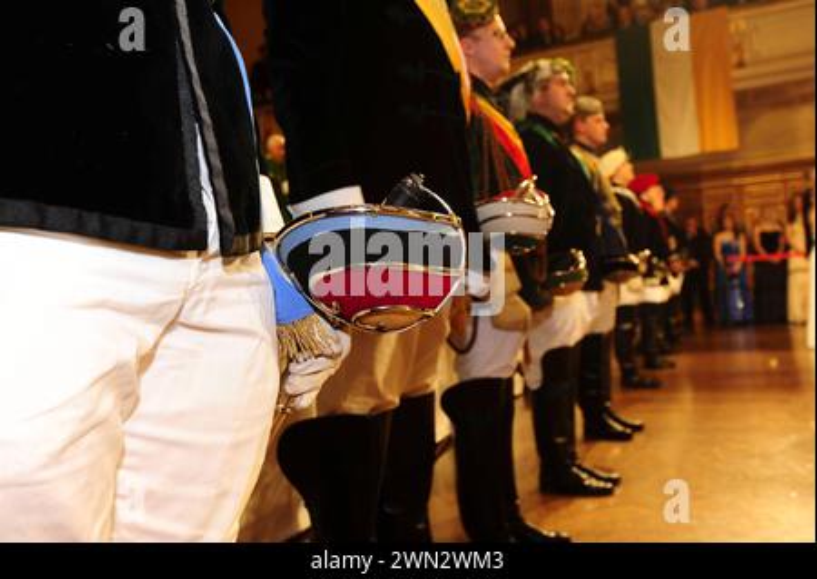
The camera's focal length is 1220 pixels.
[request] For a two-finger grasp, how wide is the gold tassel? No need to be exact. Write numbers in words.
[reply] ten centimetres
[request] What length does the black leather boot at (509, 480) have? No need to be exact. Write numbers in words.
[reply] fifty-one centimetres
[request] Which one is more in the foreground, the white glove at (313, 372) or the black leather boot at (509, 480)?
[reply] the white glove
